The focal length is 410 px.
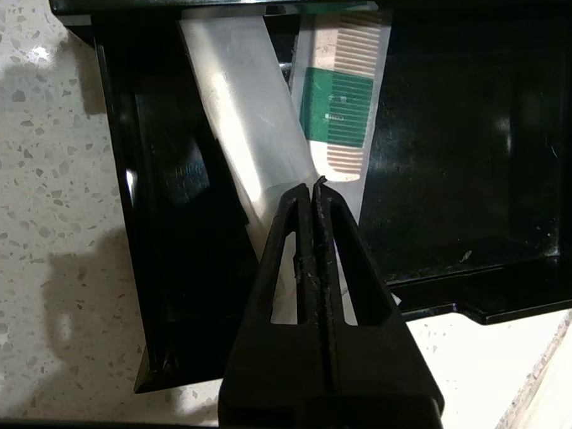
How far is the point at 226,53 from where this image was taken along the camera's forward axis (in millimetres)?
134

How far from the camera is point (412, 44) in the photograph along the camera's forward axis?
0.179 metres

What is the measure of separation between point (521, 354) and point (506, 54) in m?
0.162

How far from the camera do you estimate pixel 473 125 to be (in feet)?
0.633

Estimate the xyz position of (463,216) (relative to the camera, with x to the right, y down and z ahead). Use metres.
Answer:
(0.085, 0.001, 0.199)

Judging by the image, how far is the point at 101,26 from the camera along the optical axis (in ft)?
0.393

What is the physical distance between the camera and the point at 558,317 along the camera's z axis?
0.773ft

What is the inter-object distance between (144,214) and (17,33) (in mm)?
86

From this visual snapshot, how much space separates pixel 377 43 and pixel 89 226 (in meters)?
0.143

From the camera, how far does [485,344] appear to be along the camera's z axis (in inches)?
8.96

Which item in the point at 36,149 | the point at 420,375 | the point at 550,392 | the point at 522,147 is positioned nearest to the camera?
the point at 420,375

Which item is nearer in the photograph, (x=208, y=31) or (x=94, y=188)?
(x=208, y=31)

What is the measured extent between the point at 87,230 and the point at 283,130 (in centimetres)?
9.6

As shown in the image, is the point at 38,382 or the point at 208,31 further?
the point at 38,382

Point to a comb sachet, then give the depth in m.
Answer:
(343, 105), 0.169 m

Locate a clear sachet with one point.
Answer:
[250,112]

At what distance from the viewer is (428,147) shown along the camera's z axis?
0.190 m

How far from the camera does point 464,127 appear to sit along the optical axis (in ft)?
0.631

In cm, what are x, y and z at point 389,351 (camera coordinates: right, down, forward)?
(1.9, 2.5, 7.4)
